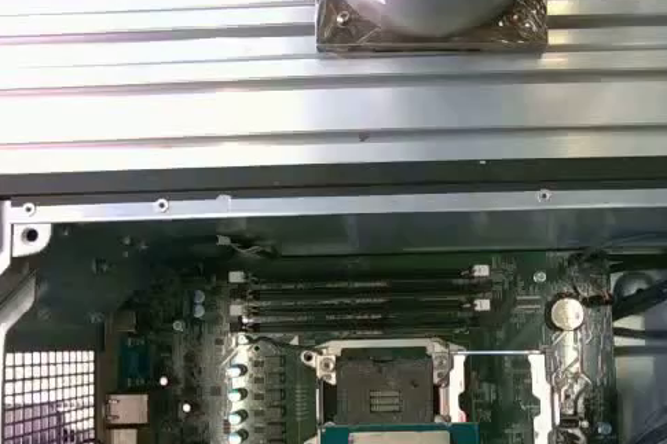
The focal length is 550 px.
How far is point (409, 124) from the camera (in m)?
0.38
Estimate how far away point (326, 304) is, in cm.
34.1
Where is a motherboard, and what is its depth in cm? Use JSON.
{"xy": [257, 351], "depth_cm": 34.1}
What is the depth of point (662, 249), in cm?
34.7
